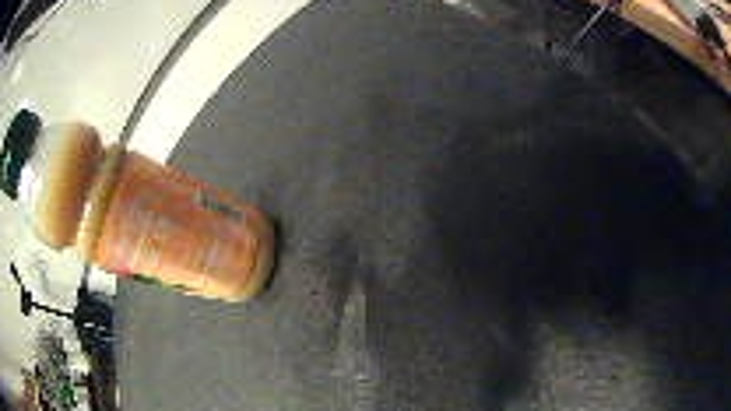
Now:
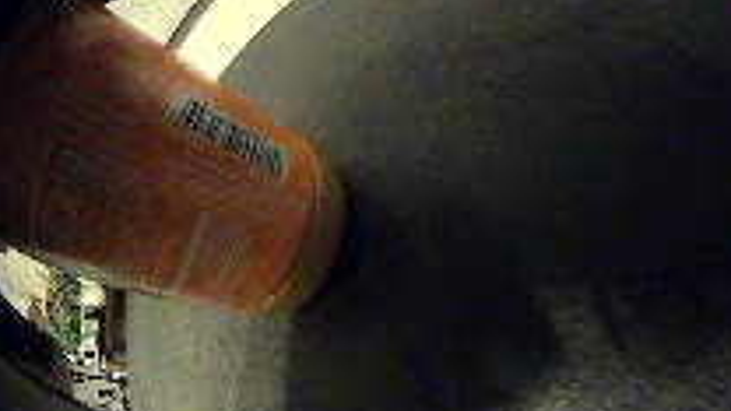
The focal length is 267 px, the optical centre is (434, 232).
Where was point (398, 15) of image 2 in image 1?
[263, 135]
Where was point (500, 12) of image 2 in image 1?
[298, 137]
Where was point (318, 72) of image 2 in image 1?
[226, 176]
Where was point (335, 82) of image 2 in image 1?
[233, 186]
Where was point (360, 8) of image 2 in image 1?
[248, 122]
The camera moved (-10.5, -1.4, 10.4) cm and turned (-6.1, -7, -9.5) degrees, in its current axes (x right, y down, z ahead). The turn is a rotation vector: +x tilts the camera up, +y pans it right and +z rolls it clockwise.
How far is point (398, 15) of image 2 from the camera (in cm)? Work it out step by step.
In image 1: (263, 135)
Lens distortion: too large to triangulate
Estimated depth ≈ 13.8 cm
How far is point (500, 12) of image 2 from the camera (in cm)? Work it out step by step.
In image 1: (298, 137)
Lens distortion: too large to triangulate
Estimated depth ≈ 10.1 cm
